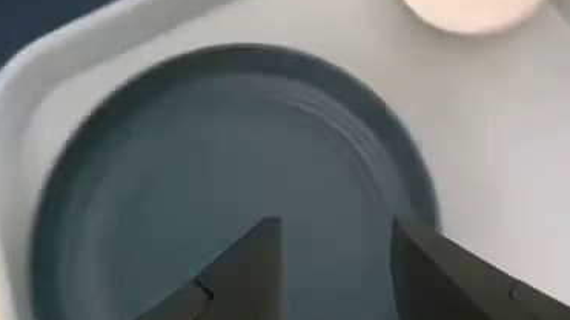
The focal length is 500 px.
What's the approach distance from the fingertips to the plate at (211, 177)? 0.144 meters
Left/right offset of the plate at (211, 177) with respect to the end effector? left 0.052 meters
